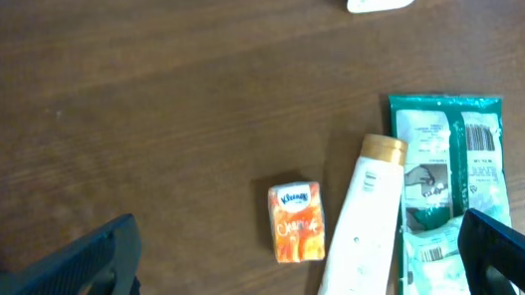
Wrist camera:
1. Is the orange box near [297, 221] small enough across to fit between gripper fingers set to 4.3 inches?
yes
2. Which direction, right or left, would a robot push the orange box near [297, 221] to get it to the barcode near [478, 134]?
right
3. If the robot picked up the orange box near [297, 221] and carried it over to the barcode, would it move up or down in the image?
up
